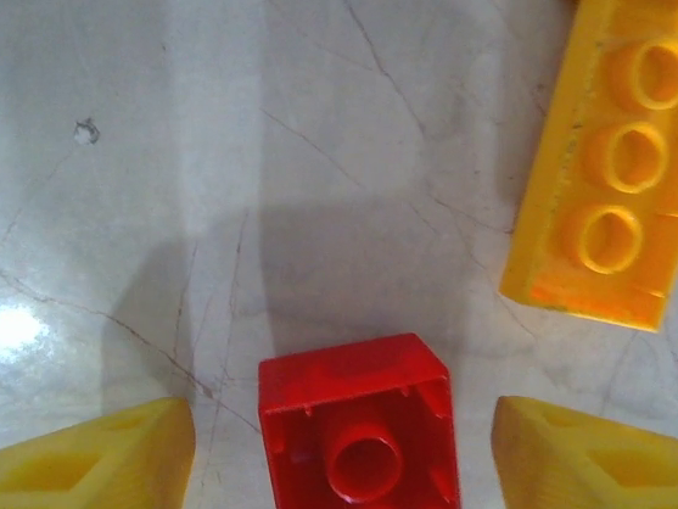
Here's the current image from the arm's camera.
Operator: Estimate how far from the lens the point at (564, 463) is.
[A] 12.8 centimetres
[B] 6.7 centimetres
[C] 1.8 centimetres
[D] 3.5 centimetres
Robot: [B]
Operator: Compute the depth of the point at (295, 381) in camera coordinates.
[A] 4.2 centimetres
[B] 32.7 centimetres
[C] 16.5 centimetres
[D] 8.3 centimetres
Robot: [D]
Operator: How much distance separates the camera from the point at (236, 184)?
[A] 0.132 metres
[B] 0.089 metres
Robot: [B]
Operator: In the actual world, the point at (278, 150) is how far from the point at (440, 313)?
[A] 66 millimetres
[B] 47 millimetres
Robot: [B]
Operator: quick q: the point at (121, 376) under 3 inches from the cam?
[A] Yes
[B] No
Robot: [B]
